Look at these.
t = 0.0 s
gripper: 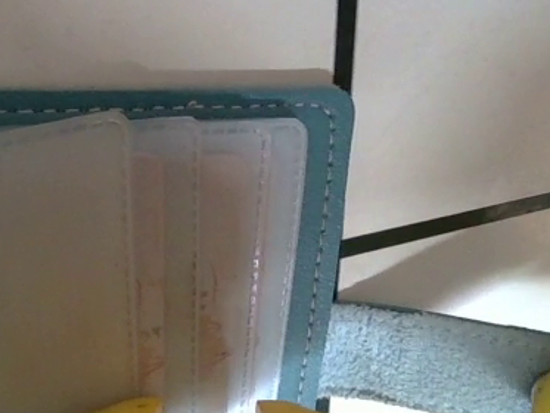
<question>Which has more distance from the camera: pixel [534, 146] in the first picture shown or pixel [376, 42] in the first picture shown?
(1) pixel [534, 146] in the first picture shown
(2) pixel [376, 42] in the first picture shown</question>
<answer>(1) pixel [534, 146] in the first picture shown</answer>
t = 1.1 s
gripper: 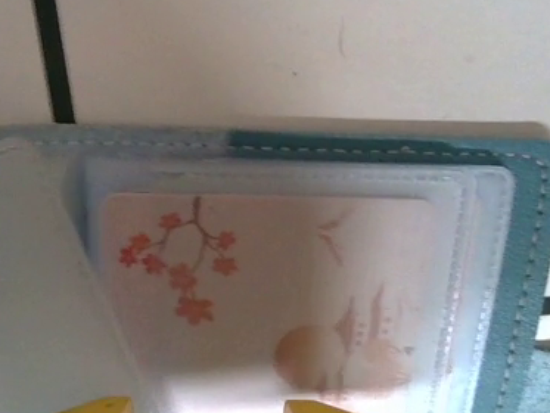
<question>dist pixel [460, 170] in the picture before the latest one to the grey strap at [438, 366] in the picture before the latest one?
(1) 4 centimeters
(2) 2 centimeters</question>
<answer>(1) 4 centimeters</answer>
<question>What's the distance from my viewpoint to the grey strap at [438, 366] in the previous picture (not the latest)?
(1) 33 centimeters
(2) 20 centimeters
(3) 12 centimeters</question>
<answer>(3) 12 centimeters</answer>
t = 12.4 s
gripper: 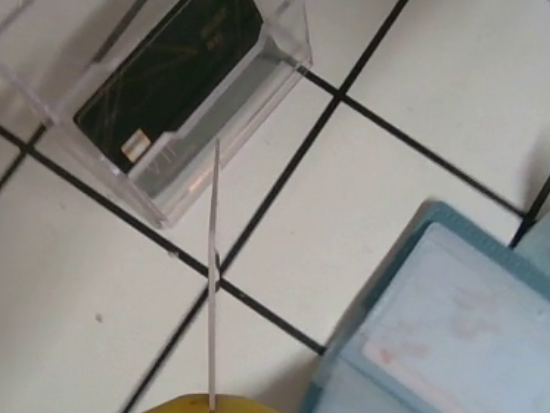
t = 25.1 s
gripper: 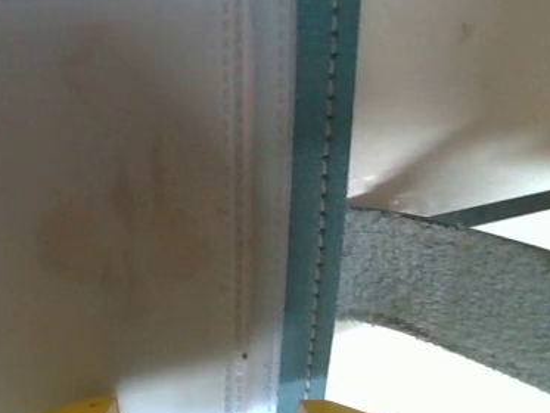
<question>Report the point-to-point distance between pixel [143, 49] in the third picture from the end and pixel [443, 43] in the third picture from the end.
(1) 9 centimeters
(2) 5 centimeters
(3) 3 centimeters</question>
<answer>(2) 5 centimeters</answer>
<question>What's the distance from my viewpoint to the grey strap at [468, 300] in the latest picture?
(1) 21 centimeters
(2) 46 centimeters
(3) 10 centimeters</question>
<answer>(3) 10 centimeters</answer>
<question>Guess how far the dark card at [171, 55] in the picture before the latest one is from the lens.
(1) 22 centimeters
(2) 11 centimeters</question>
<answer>(1) 22 centimeters</answer>
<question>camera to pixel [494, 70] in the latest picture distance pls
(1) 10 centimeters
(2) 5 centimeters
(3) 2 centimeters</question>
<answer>(1) 10 centimeters</answer>
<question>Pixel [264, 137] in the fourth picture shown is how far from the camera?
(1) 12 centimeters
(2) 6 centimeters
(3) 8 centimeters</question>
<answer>(3) 8 centimeters</answer>
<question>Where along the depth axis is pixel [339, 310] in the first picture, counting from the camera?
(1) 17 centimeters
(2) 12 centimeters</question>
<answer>(2) 12 centimeters</answer>
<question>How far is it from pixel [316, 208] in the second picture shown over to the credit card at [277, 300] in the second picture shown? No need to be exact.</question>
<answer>2 centimeters</answer>
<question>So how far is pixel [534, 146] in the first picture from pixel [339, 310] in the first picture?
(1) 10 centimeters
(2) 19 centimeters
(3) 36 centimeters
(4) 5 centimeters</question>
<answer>(4) 5 centimeters</answer>
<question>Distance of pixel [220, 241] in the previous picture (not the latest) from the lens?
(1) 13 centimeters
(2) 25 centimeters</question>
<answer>(2) 25 centimeters</answer>
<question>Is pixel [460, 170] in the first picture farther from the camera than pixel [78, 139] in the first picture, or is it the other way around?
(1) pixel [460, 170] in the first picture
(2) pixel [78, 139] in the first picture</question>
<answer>(1) pixel [460, 170] in the first picture</answer>
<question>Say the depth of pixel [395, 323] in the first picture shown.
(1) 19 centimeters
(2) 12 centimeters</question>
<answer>(2) 12 centimeters</answer>
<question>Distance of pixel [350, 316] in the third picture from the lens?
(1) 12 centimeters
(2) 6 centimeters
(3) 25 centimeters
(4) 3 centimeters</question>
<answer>(3) 25 centimeters</answer>
